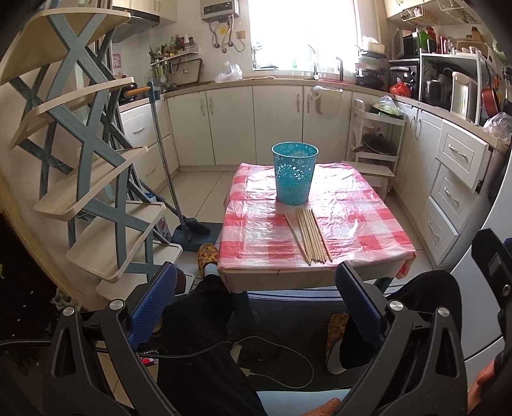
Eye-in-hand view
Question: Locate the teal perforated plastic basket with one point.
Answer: x=295, y=173

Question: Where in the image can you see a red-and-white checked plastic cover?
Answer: x=362, y=221

